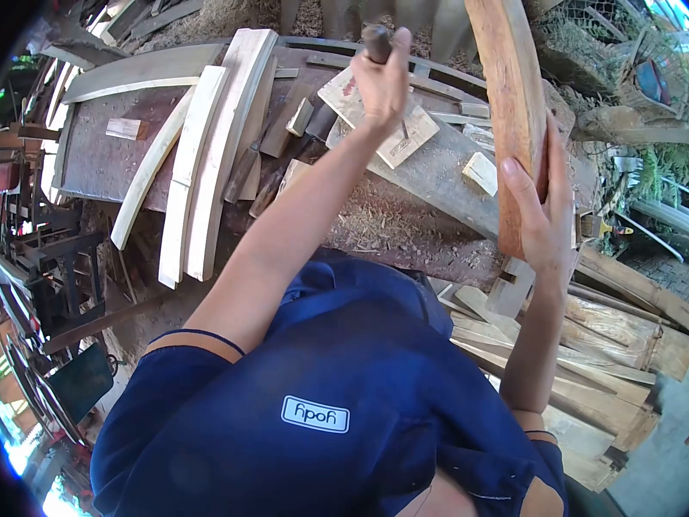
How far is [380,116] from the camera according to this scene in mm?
259

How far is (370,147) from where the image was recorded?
273 millimetres

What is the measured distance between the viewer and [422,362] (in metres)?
0.177

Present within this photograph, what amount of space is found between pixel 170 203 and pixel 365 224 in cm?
48.7

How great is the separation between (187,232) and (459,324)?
1.193 metres

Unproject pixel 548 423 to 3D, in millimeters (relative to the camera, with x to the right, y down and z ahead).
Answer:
(928, 778, 768)

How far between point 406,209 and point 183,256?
1.881 ft

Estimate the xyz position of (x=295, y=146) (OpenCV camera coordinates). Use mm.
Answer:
(-114, -250, 550)

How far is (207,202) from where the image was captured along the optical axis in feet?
1.724

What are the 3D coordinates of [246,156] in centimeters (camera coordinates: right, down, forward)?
(-21.4, -21.7, 51.1)

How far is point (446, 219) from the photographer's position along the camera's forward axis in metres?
0.602

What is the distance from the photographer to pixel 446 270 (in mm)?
643

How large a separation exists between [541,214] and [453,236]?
0.458 meters

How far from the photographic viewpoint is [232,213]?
0.604m

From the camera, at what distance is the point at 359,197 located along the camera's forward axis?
59.6 cm

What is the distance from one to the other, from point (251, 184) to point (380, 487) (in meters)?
0.588

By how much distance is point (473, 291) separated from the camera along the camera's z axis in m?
1.274
